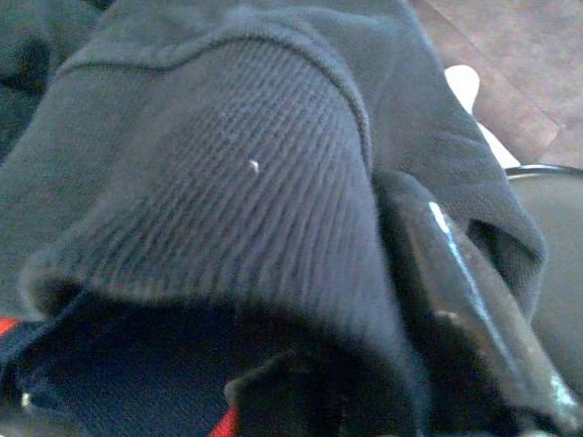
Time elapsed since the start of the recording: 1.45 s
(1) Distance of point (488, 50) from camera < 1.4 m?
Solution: yes
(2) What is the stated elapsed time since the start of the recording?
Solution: The stated elapsed time is 1.45 s.
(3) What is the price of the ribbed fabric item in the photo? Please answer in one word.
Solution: Unknown
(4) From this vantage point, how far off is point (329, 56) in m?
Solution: 0.07 m
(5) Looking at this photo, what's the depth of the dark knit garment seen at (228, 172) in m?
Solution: 0.05 m
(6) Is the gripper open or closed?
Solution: It cannot be determined with certainty, because fabric hides much of the gripper.
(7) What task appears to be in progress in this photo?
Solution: The gripper appears to be handling a piece of clothing.
